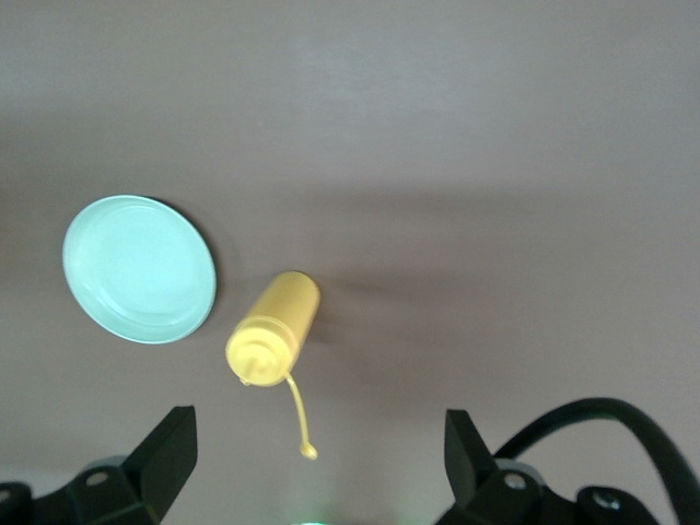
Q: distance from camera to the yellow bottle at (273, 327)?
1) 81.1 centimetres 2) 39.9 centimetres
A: 2) 39.9 centimetres
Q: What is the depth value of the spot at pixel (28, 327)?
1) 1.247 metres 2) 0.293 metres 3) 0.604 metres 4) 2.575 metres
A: 3) 0.604 metres
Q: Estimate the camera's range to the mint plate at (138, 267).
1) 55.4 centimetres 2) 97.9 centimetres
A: 1) 55.4 centimetres
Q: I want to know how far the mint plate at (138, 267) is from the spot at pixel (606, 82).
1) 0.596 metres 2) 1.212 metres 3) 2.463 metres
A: 1) 0.596 metres
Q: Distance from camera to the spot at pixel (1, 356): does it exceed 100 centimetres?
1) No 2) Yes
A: 1) No
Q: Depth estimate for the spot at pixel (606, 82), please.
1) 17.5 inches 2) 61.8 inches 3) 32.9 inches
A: 1) 17.5 inches
